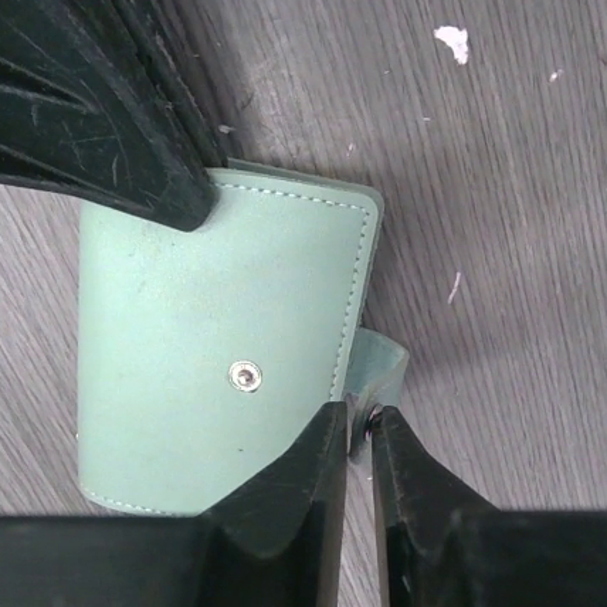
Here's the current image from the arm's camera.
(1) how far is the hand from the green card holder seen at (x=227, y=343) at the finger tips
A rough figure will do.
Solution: 0.04 m.
